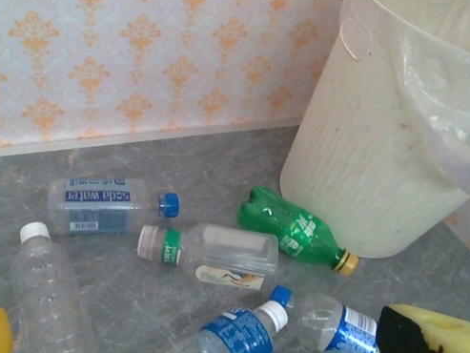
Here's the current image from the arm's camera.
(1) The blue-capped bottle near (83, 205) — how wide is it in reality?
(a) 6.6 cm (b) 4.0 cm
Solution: a
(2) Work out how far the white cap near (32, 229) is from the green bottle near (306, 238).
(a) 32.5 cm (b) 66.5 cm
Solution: a
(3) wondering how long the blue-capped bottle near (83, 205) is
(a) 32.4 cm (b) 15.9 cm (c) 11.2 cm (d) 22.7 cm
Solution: b
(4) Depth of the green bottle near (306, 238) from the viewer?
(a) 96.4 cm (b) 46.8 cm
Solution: b
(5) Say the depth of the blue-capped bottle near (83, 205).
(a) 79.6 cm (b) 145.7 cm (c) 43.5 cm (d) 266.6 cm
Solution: c
